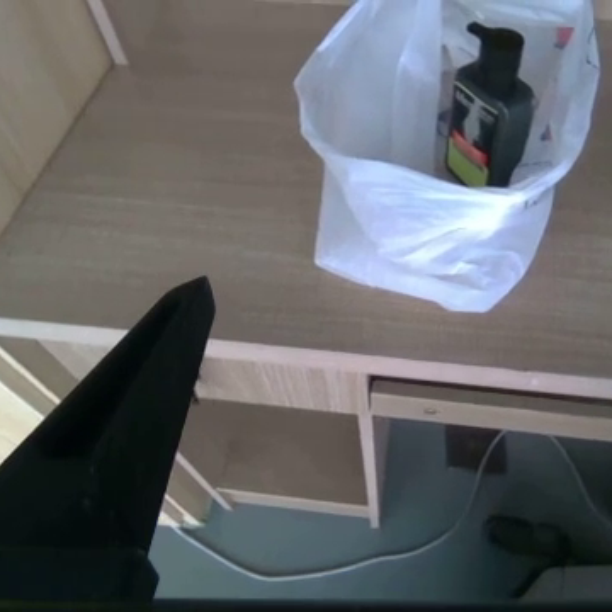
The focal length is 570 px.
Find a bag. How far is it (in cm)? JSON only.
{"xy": [430, 238], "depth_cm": 35.4}
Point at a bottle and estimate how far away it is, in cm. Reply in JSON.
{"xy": [490, 96], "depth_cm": 39.9}
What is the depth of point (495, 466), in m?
1.028
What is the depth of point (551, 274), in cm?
43.0
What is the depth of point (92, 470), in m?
0.081
